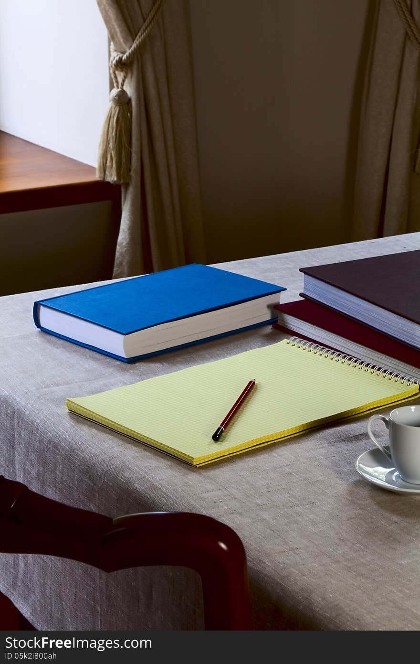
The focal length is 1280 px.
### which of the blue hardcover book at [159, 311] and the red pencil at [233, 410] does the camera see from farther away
the blue hardcover book

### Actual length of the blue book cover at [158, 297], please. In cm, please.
28 cm

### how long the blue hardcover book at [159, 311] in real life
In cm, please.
27 cm

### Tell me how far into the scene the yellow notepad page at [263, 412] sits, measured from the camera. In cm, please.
118 cm

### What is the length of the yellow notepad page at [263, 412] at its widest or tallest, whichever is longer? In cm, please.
33 cm

